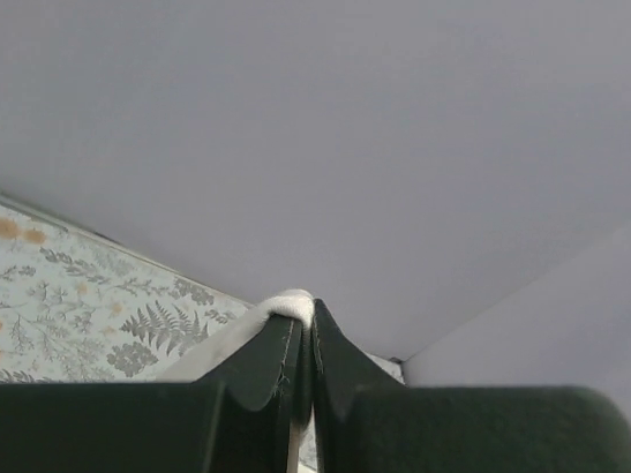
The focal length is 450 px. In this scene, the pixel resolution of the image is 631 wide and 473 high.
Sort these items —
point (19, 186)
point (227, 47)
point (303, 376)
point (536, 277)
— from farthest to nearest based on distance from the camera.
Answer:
point (536, 277) > point (19, 186) > point (227, 47) > point (303, 376)

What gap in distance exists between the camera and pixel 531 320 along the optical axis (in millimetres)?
925

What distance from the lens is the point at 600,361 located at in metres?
0.797

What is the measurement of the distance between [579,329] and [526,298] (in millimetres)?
127

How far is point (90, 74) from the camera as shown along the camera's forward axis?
583 mm

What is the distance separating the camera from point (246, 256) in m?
0.830

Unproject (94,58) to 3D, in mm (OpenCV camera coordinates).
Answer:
(-280, -225, 570)

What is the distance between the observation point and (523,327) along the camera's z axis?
93.2 centimetres

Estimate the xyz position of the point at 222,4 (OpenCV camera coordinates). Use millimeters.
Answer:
(-112, -278, 546)

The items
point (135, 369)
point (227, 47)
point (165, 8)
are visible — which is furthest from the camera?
point (135, 369)

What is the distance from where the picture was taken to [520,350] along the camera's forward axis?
91.7cm

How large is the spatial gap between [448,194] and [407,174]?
8.9cm

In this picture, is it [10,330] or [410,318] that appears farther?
[410,318]

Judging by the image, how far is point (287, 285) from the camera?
0.892 meters

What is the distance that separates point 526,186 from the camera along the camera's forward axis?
78.2cm

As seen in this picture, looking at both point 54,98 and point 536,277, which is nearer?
point 54,98

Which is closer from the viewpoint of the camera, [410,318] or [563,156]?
[563,156]

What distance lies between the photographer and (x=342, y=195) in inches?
29.89

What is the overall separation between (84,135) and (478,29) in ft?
1.825

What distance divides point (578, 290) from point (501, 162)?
0.336 meters

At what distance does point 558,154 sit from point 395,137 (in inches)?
10.96

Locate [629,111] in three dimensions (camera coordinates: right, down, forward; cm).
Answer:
(47.6, -19.0, 69.4)

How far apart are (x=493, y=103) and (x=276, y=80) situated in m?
0.318
